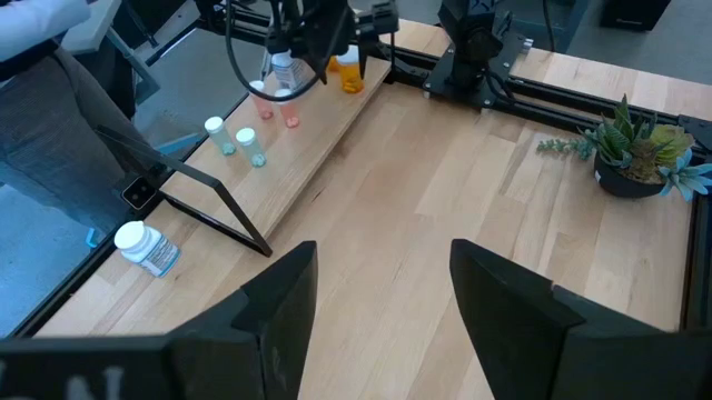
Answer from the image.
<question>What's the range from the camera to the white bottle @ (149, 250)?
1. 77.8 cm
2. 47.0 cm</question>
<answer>2</answer>
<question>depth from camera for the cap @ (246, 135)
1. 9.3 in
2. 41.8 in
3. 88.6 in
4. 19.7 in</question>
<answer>4</answer>
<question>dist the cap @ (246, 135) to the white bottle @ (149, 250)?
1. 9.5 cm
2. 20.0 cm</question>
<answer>2</answer>
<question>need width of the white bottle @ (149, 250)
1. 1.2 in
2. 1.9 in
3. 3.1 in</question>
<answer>2</answer>
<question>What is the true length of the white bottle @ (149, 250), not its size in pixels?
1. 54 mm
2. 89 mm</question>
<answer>2</answer>
